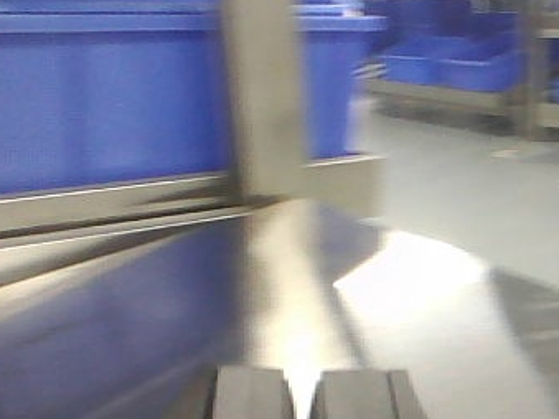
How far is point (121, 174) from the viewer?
0.771 m

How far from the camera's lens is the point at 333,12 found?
2.800 feet

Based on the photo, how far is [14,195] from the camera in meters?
0.702

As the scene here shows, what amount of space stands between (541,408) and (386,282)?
179 millimetres

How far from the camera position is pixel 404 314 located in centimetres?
50.6

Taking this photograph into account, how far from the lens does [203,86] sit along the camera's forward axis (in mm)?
786

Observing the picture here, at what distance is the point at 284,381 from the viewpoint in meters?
0.107

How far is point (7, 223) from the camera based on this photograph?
2.274 feet

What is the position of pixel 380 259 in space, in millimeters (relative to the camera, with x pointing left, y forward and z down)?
(-73, 599, 37)

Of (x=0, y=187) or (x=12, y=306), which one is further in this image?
(x=0, y=187)

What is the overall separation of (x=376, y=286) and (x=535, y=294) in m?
0.102

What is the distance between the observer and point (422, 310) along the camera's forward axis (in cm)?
50.9

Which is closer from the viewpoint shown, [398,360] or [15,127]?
[398,360]

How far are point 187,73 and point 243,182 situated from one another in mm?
115

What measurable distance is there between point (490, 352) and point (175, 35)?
1.448 ft

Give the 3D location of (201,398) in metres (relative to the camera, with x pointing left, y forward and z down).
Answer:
(0.010, 0.106, 0.025)

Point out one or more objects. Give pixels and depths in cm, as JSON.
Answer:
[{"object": "steel table", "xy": [508, 352], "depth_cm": 44.9}]
